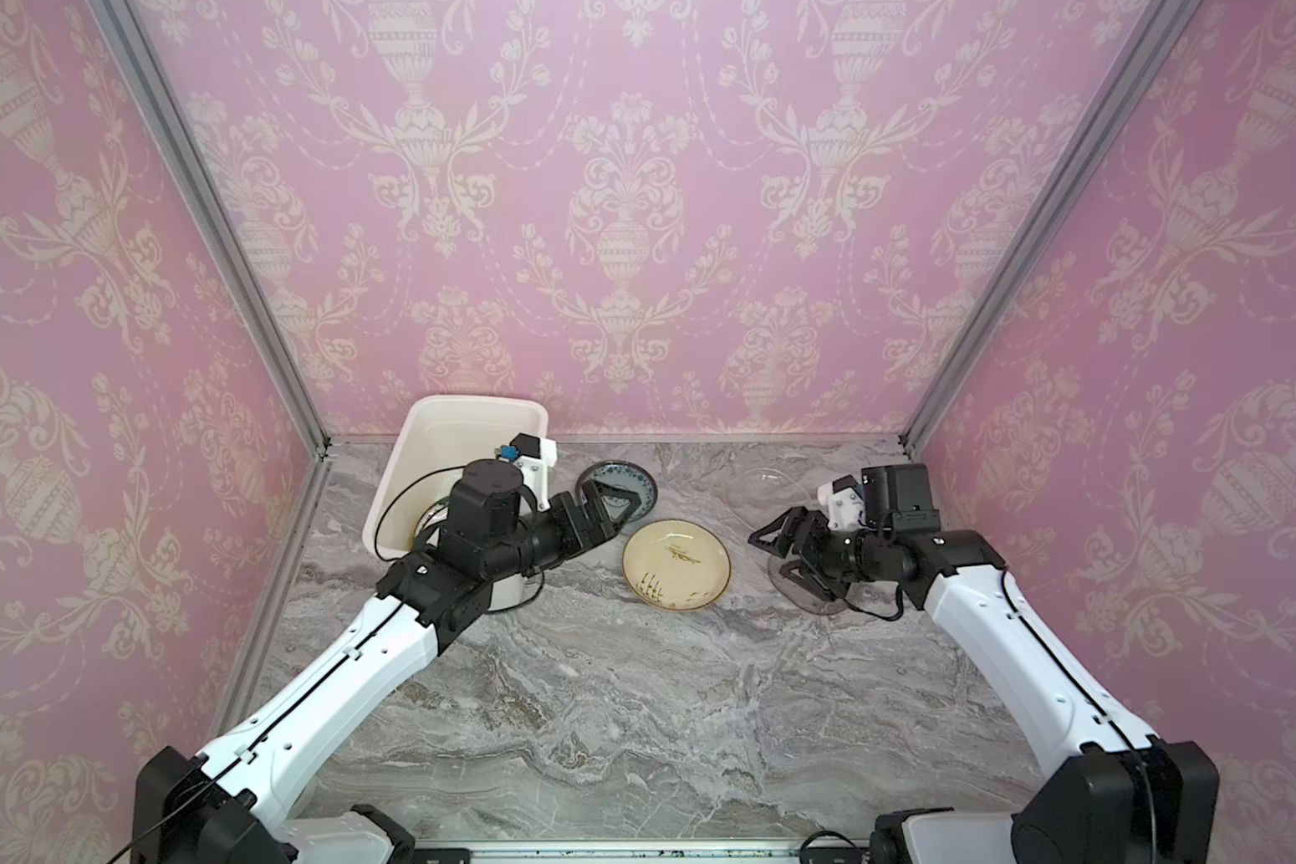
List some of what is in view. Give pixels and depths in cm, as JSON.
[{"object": "beige plate floral pattern", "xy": [677, 564], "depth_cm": 104.5}]
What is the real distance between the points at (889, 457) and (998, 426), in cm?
21.0
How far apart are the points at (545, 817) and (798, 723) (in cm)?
37.4
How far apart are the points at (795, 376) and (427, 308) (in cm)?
67.6
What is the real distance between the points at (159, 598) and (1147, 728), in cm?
102.9
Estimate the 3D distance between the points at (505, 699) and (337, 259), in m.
0.73
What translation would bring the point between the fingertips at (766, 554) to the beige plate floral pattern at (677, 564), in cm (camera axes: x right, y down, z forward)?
-8.6, 3.7, 21.5
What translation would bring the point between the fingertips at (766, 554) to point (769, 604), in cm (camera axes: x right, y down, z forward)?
5.6, 9.7, 17.2
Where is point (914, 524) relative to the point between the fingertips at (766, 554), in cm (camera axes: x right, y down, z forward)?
9.6, -4.8, -19.2
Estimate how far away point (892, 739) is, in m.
0.87
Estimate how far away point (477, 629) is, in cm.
97.6
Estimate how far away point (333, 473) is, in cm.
120.7
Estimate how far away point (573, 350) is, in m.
1.11
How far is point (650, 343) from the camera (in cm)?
110.5
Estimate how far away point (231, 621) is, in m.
0.98
